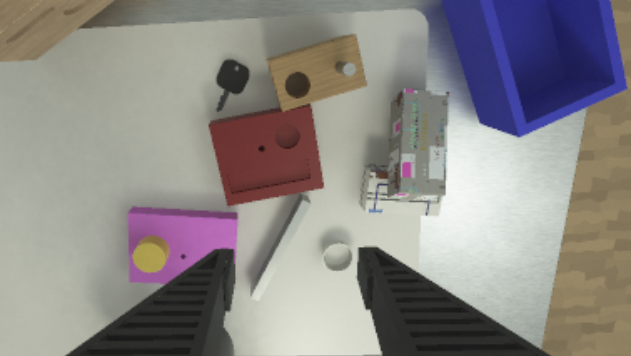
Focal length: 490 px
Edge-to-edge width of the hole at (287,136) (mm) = 22
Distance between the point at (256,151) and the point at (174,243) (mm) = 122
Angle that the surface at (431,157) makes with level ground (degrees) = 23
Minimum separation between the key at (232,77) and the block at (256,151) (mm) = 7
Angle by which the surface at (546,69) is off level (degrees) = 0
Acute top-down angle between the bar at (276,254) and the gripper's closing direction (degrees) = 63
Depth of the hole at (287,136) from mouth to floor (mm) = 7
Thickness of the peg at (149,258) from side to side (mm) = 30
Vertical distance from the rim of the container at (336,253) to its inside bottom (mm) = 12
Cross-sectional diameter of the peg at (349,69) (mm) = 9
